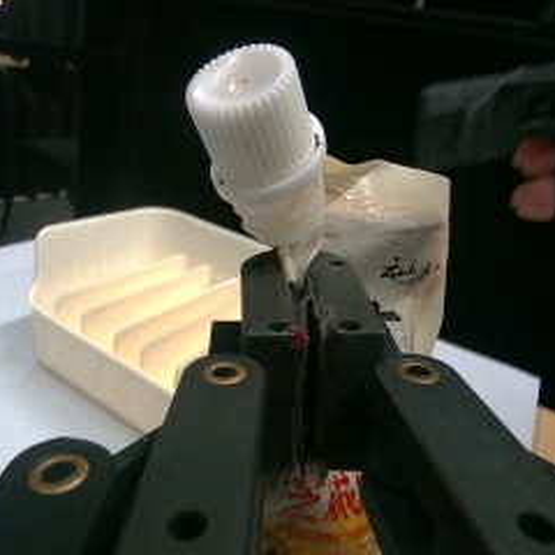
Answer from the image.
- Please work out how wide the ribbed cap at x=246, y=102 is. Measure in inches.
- 0.7 in
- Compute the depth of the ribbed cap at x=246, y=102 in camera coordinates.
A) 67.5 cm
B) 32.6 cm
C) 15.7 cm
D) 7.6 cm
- D)
